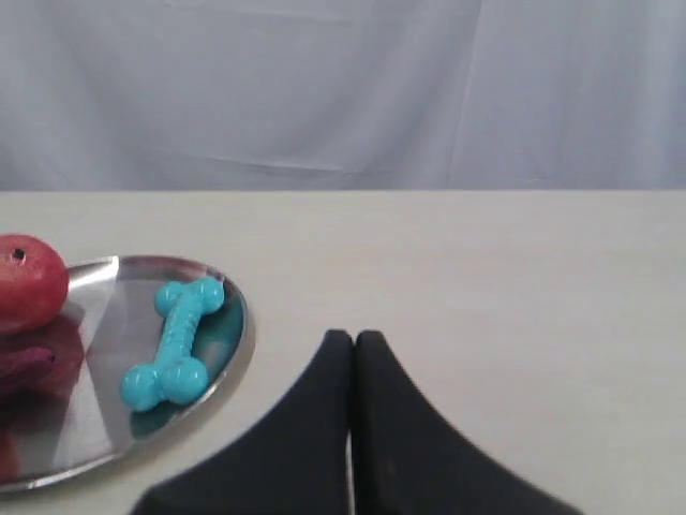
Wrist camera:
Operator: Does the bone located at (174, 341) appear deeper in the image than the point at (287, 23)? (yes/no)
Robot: No
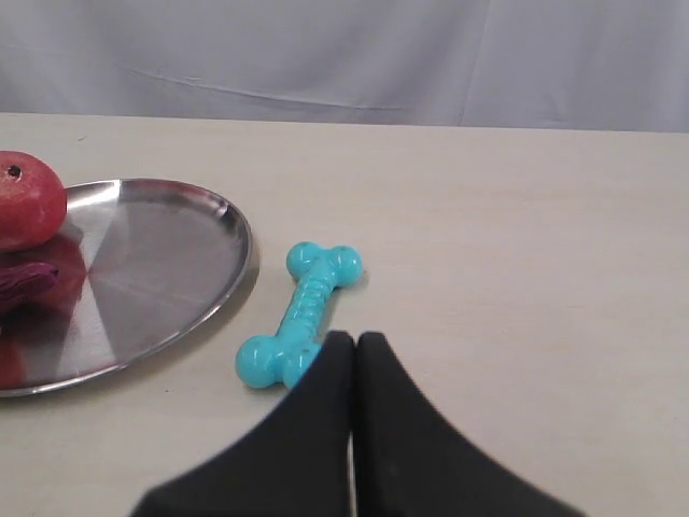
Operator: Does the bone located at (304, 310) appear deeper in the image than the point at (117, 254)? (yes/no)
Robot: No
